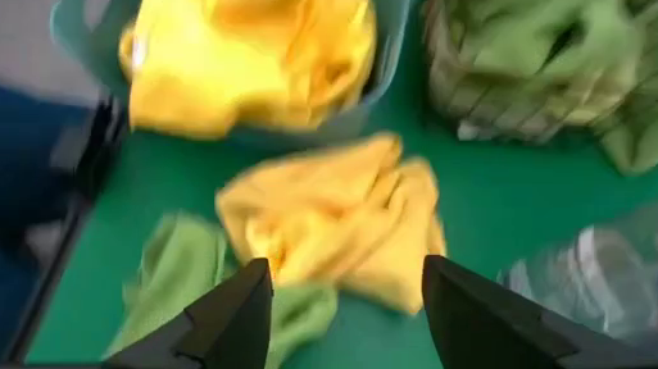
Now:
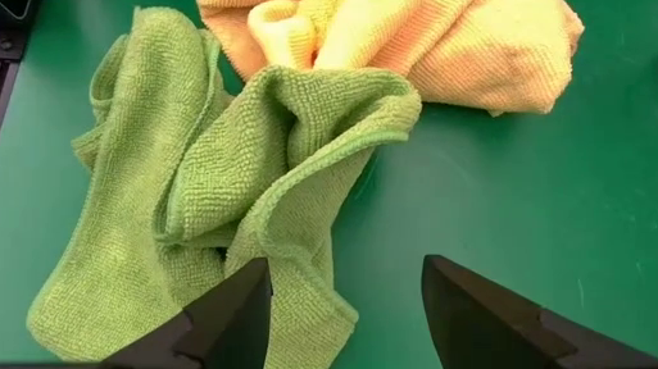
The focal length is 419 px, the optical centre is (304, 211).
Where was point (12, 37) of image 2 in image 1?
[85, 202]
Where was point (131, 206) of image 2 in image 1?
hidden
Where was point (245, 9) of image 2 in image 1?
[245, 213]
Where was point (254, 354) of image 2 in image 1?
on the gripper
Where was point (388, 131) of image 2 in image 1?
[313, 330]
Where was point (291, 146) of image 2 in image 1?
hidden
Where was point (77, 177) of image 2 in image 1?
[116, 305]
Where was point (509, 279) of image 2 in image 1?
out of view
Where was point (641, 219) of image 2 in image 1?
out of view
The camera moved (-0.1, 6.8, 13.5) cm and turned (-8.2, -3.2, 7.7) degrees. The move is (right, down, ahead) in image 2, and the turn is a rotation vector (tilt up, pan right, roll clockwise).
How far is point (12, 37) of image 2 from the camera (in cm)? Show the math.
In image 1: (85, 202)
Lens distortion: small
Without the rotation = (85, 202) rotated by (8.2, 3.2, -7.7) degrees = (109, 170)
Parallax in y = 170 - 37 = 133 px
Pixels from centre = 170 - 211 = -41 px
Depth = (focal length × move down - pixels from centre × move ahead) / parallax = (419 × 6.8 - (-41) × 13.5) / 133 = (2849.2 - (-553.5)) / 133 = 3402.7 / 133 = 25.6 cm
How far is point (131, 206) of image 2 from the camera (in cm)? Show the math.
In image 1: hidden, so can't triangulate
Estimated depth ≈ 20.8 cm
